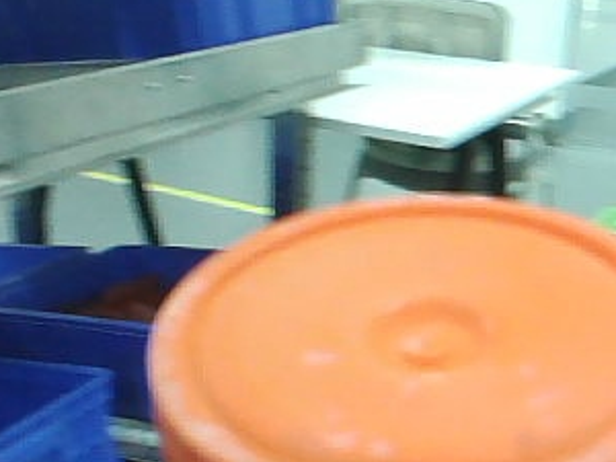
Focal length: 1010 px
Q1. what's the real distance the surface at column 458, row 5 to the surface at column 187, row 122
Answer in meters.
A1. Approximately 1.644 meters.

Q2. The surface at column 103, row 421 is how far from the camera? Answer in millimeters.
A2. Approximately 1374 millimeters.

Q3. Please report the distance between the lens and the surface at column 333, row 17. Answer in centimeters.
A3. Approximately 108.2 centimeters.

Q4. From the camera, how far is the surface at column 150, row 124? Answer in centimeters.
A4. Approximately 103.2 centimeters.

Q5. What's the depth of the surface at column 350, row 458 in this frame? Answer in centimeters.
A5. Approximately 7.1 centimeters.

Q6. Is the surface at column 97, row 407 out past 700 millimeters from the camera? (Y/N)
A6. Y.

